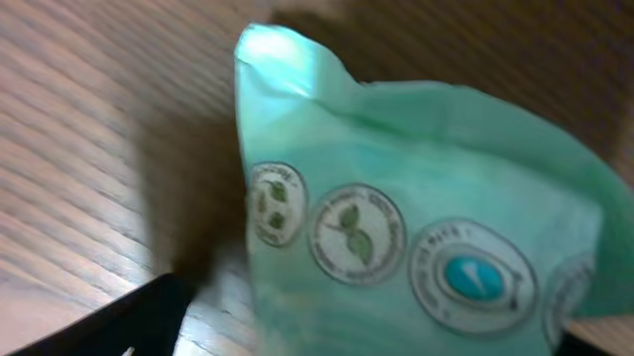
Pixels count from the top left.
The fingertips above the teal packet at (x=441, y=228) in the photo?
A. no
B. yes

A. no

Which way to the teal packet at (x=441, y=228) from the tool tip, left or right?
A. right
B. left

A. right

